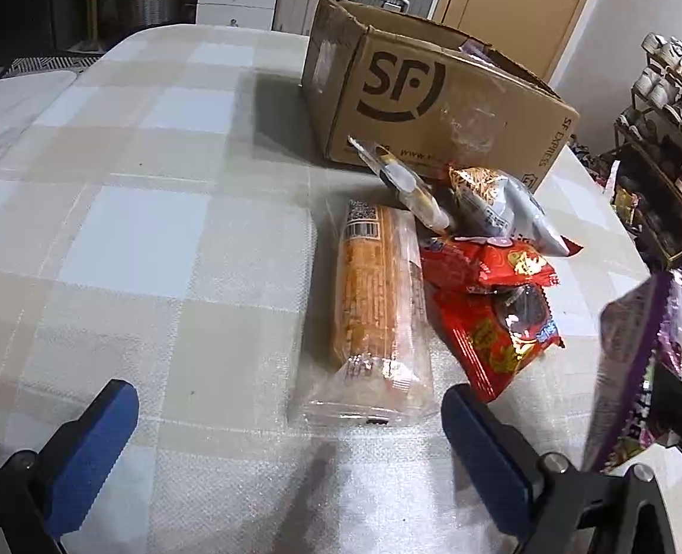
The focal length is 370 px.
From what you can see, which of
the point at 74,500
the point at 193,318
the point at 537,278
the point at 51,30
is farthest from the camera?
the point at 51,30

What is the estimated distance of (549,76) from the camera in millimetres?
2130

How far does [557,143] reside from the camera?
280 mm

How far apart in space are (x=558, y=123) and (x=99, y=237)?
14.50 inches

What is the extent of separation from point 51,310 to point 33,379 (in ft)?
0.13

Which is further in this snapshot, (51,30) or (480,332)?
(51,30)

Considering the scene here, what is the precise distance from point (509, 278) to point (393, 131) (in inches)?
5.58

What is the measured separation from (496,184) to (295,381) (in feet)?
0.61

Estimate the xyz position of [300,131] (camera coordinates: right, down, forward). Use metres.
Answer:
(-0.033, -0.128, 0.302)

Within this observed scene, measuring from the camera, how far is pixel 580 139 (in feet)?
6.55

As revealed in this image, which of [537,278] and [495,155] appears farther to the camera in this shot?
[495,155]

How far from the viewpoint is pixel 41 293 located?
15.0 cm

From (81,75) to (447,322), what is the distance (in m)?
0.46

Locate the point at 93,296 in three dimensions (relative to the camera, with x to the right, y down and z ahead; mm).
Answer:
(-129, 10, 160)

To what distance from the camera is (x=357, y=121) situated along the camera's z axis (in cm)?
24.9

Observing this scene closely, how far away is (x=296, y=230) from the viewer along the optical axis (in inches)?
8.94

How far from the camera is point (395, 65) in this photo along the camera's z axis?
0.714 feet

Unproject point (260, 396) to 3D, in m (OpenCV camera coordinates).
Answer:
(-0.036, 0.055, 0.158)

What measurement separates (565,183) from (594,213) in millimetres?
59

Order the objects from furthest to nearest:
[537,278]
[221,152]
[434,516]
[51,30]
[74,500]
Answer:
[51,30]
[221,152]
[537,278]
[434,516]
[74,500]

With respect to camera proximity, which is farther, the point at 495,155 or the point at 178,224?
the point at 495,155

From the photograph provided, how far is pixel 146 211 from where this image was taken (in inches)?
8.03

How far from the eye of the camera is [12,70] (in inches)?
47.11
